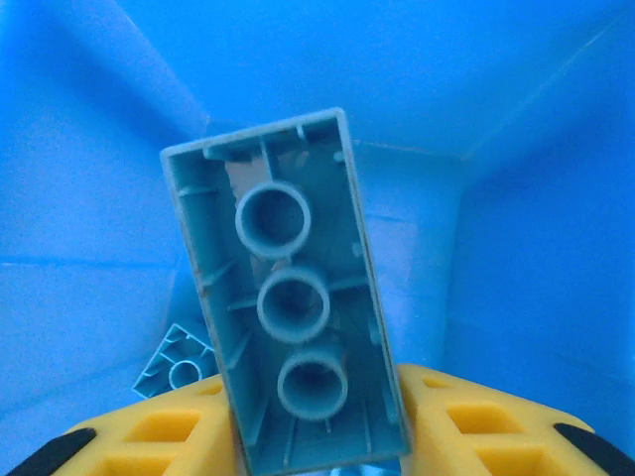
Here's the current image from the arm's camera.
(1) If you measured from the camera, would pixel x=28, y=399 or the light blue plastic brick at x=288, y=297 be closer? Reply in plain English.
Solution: The light blue plastic brick at x=288, y=297 is in front.
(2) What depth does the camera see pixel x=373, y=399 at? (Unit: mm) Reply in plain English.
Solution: The camera is 83 millimetres from pixel x=373, y=399.
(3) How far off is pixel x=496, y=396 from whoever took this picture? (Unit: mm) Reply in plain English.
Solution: It's roughly 73 millimetres from the lens.
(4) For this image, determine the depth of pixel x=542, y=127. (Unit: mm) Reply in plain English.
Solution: Pixel x=542, y=127 sits about 112 millimetres away.
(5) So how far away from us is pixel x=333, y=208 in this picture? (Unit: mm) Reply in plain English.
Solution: It's 77 millimetres away.
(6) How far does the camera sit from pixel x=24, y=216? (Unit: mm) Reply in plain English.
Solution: Roughly 92 millimetres.
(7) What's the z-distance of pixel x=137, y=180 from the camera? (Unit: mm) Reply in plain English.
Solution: The depth is 136 millimetres.
